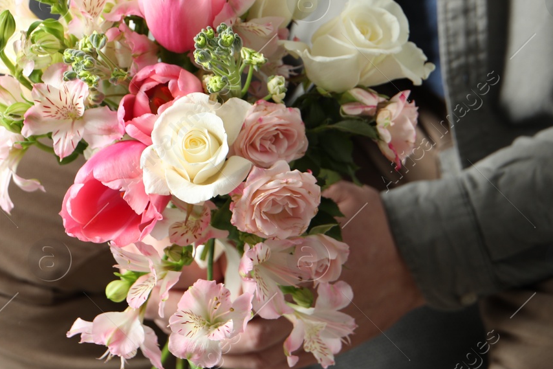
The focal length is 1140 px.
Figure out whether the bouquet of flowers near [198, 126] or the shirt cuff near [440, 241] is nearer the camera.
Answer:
the bouquet of flowers
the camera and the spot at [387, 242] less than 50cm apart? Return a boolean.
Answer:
false
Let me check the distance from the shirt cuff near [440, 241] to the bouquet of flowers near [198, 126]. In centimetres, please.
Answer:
approximately 30.3cm
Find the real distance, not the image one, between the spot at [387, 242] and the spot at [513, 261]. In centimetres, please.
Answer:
approximately 10.3cm
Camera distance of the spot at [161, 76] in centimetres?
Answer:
approximately 65.4cm
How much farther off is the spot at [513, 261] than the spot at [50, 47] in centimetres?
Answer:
approximately 18.8cm
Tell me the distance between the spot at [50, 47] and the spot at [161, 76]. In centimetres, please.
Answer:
approximately 7.2cm
